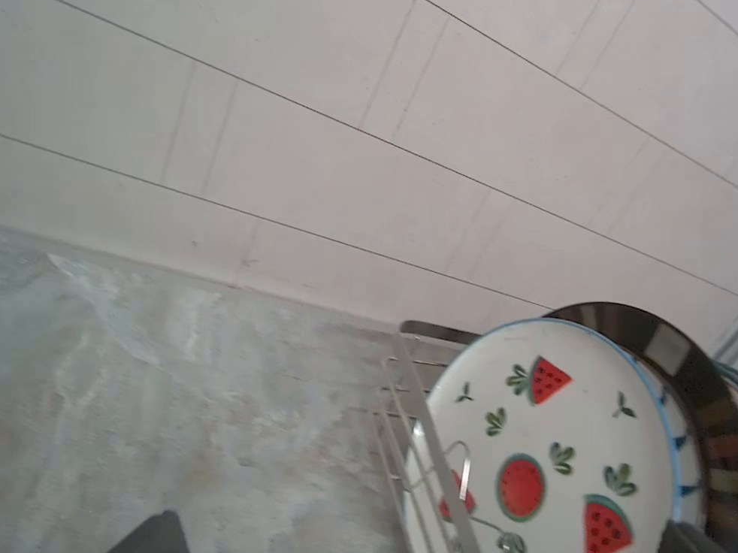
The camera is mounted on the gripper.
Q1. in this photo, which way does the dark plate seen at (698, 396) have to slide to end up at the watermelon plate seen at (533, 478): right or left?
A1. left

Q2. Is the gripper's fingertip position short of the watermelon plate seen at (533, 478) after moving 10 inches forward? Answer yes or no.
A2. no

